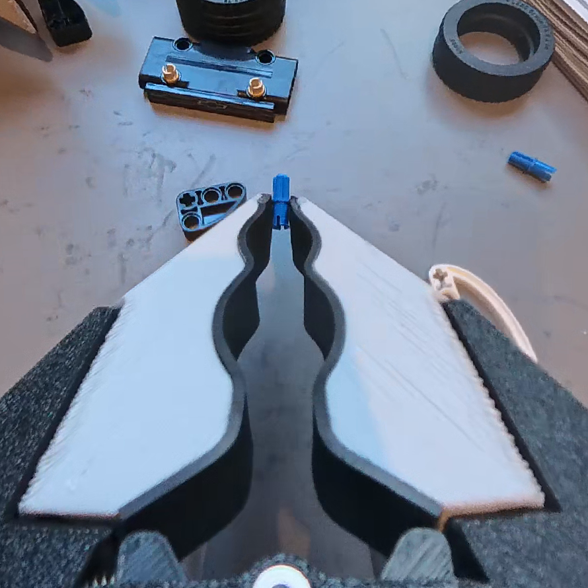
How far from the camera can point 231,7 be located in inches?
7.29

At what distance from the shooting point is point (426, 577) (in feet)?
0.19

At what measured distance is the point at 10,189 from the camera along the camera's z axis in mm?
183

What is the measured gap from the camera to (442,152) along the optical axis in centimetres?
19.2

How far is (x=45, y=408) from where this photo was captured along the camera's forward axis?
0.08m

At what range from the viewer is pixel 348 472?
0.235ft

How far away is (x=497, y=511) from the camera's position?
6.6cm
